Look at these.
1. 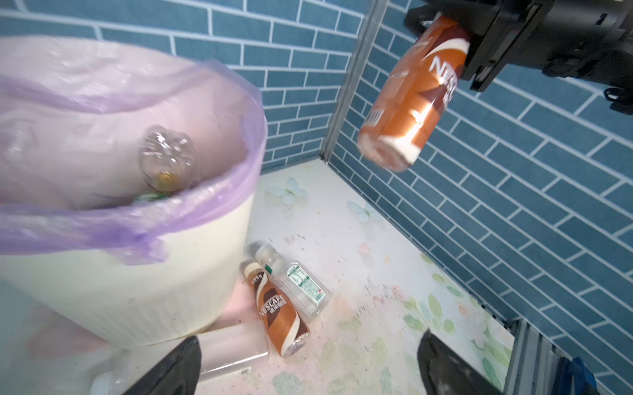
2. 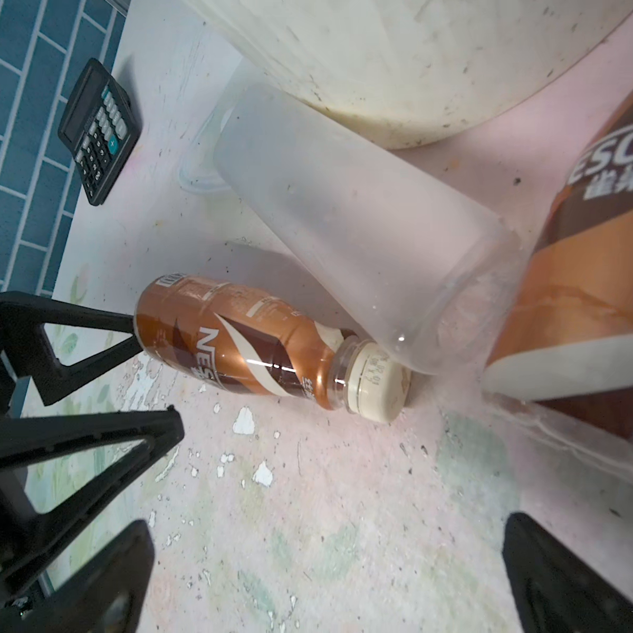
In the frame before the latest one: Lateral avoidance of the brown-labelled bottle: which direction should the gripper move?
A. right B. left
B.
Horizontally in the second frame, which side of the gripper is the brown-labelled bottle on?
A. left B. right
A.
